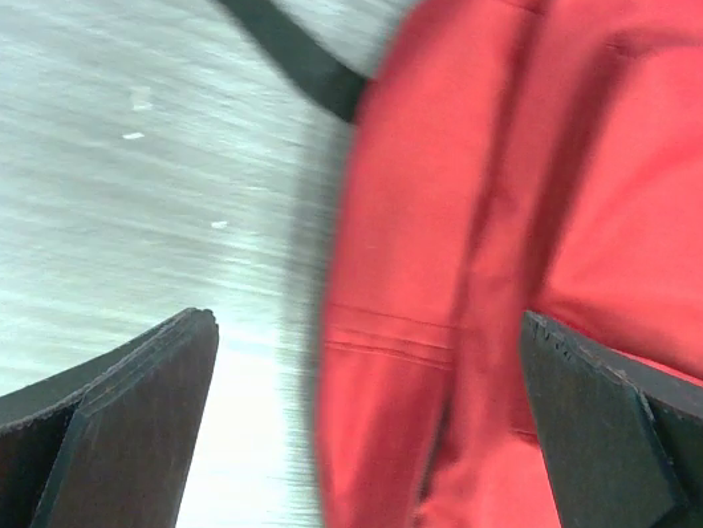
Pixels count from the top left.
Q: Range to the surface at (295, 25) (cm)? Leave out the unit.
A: 25.8
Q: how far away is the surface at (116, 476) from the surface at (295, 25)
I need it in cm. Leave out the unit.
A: 22.7
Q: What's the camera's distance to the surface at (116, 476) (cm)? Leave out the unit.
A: 9.4
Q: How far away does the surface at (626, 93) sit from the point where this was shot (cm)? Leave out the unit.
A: 18.6
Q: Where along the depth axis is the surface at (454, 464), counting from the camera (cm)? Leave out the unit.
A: 23.2
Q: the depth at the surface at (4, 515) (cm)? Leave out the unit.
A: 6.7
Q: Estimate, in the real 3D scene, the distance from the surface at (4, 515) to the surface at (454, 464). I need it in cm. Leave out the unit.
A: 19.7
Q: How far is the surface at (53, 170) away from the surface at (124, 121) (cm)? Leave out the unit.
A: 3.7
